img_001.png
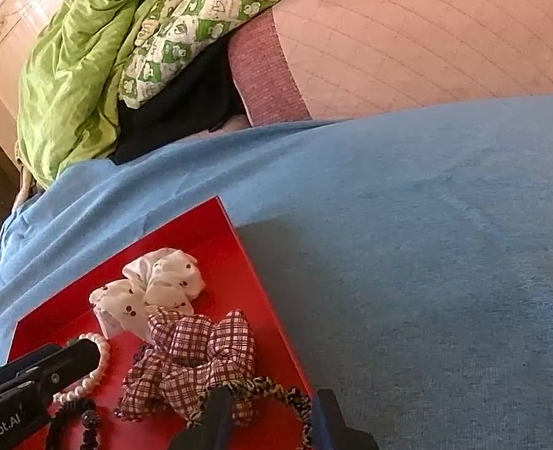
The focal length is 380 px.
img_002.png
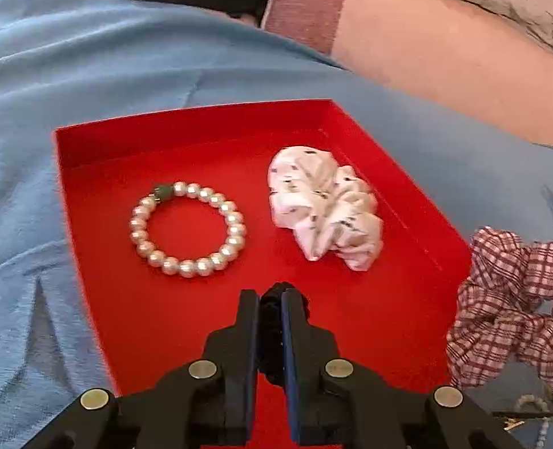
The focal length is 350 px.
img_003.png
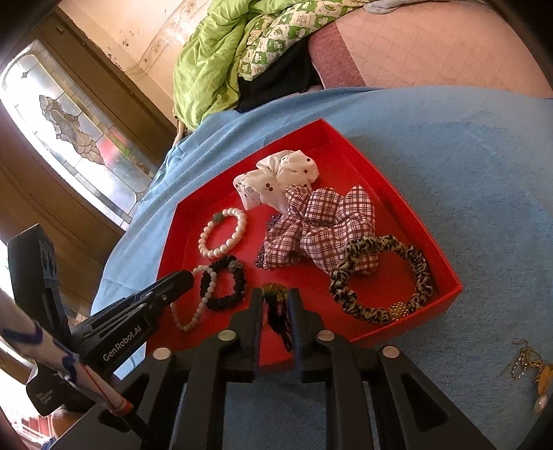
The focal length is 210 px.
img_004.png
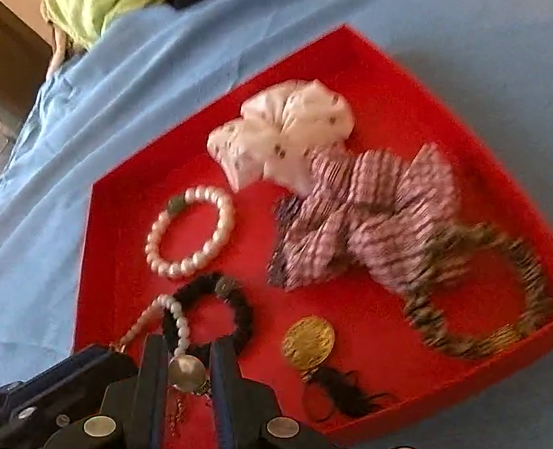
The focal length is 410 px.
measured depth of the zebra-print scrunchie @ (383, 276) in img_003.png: 124 millimeters.
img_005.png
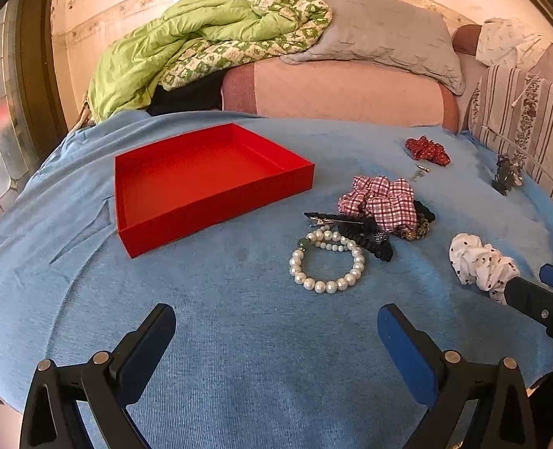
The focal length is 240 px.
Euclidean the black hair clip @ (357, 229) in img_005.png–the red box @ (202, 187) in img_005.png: 205 millimeters.
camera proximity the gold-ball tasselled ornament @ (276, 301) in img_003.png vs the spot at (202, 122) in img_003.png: The gold-ball tasselled ornament @ (276, 301) in img_003.png.
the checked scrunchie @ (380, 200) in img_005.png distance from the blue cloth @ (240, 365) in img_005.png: 188 millimeters.
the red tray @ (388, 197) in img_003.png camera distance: 135 millimeters.
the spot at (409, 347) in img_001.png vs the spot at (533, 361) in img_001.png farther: The spot at (409, 347) in img_001.png.
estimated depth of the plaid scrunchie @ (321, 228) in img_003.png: 137 millimeters.
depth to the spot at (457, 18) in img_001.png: 366 millimeters.
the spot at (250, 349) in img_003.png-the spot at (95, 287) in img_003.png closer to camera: The spot at (250, 349) in img_003.png.
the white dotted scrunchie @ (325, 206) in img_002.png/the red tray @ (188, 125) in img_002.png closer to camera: The white dotted scrunchie.
